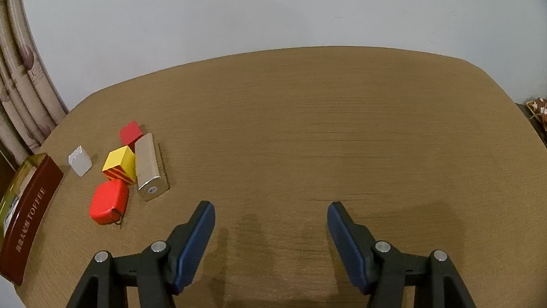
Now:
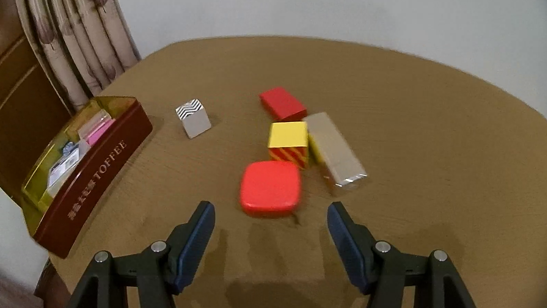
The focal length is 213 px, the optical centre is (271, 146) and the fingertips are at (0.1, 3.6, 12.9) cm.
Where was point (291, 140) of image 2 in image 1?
[115, 162]
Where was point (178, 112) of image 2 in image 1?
[69, 158]
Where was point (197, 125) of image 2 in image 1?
[82, 166]
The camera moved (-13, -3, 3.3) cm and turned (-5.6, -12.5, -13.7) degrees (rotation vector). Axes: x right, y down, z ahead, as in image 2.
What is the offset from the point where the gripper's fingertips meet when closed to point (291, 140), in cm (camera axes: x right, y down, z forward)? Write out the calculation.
In image 1: (115, 162)
Lens distortion: too large to triangulate
Depth ≈ 16.8 cm
Right of the camera = (x - centre x) · depth / focal length = (291 - 271) · 16.8 / 213 = 1.6 cm
Down from the camera = (y - centre y) · depth / focal length = (140 - 146) · 16.8 / 213 = -0.5 cm
From the fingertips = (right, down, depth) - fingertips = (1.6, -0.5, 16.8) - (0.1, 3.6, 12.9) = (1.5, -4.1, 3.9) cm
Between the fingers? no
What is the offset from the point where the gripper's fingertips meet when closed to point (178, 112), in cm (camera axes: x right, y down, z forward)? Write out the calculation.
In image 1: (69, 158)
Lens distortion: too large to triangulate
Depth ≈ 22.9 cm
Right of the camera ≈ -10.7 cm
Down from the camera ≈ -4.0 cm
From the fingertips = (right, down, depth) - fingertips = (-10.7, -4.0, 22.9) - (0.1, 3.6, 12.9) = (-10.8, -7.6, 10.0) cm
Between the fingers? no
